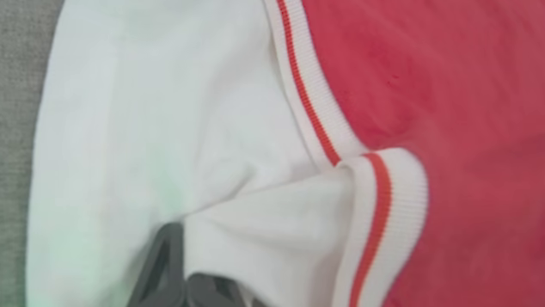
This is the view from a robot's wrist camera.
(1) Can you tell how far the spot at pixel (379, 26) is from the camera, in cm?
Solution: Estimated at 16.6 cm.
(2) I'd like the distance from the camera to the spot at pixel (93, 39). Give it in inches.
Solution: Approximately 4.2 in.
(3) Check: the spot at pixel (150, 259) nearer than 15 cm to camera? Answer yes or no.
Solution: yes
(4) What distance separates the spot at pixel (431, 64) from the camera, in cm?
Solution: 17.3 cm, roughly.
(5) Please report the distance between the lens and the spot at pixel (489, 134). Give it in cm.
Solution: Around 17.9 cm.
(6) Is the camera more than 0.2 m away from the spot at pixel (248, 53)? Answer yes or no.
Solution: no
